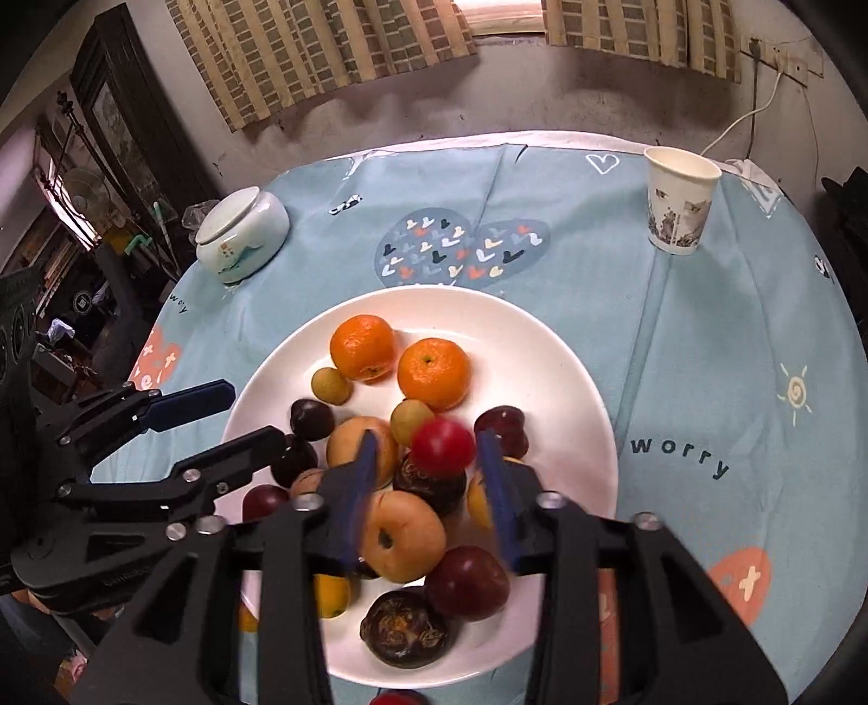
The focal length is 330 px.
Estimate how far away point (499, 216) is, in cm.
30.2
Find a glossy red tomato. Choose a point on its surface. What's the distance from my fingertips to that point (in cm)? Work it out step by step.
Where the fingertips would meet: at (432, 446), depth ≈ 12.9 cm
Glossy red tomato: at (444, 446), depth ≈ 13.8 cm
Ahead = object depth - fingertip depth = 13.8 - 12.9 = 0.9 cm
Right of the fingertips ≈ 0.5 cm
Down from the fingertips ≈ 0.3 cm
Straight-line distance = sqrt(ahead^2 + right^2 + down^2) = sqrt(0.9^2 + 0.5^2 + 0.3^2) = 1.1 cm
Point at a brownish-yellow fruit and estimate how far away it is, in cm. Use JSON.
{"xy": [402, 537], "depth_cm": 12.8}
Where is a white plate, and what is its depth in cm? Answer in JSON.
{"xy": [525, 368], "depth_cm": 19.7}
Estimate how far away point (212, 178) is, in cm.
116.8
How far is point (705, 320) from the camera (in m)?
0.186
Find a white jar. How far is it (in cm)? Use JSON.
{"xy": [245, 229], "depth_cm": 33.4}
